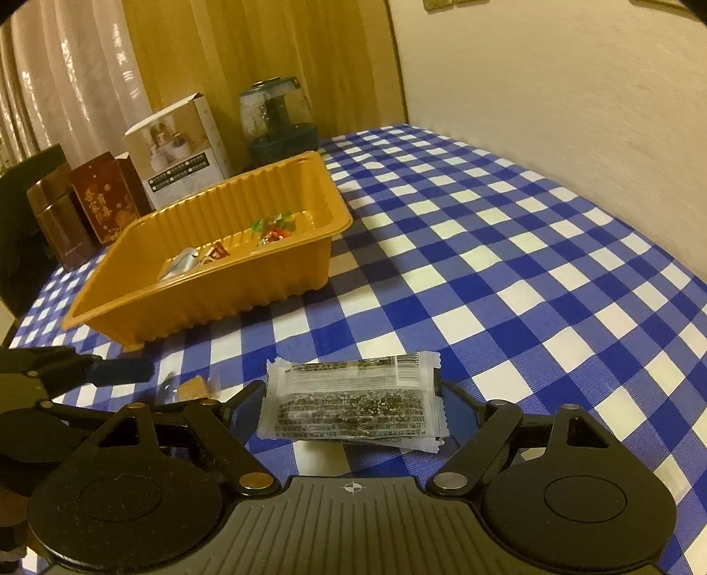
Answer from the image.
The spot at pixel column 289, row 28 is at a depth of 45.9 centimeters.
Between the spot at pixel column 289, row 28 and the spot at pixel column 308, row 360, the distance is 62.4 centimeters.
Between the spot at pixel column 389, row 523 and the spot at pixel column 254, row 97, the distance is 57.1 centimeters.
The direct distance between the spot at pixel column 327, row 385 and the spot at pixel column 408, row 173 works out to 37.7 centimeters.
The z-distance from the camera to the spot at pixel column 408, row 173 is 42.9 centimeters.
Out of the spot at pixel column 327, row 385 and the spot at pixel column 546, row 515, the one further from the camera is the spot at pixel column 327, row 385.
